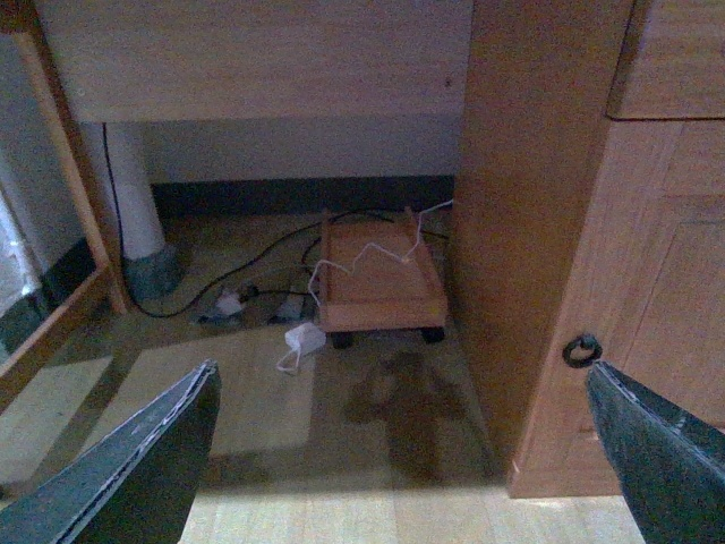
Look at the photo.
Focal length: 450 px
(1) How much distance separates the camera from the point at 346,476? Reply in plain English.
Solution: The picture puts the point at 346,476 at a depth of 69.0 centimeters.
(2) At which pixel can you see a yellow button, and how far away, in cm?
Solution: The camera can't see the yellow button from here.
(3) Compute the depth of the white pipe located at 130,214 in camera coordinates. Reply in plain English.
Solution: The distance from the camera to the white pipe located at 130,214 is 97.8 centimeters.
